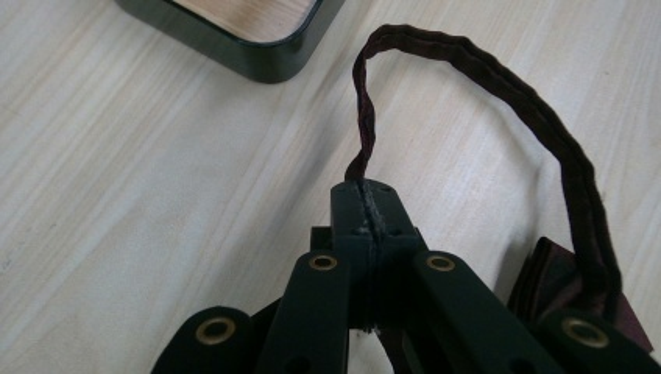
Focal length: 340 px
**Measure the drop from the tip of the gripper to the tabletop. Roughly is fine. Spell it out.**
three centimetres

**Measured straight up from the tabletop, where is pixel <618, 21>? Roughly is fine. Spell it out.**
zero centimetres

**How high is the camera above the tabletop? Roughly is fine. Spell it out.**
fourteen centimetres

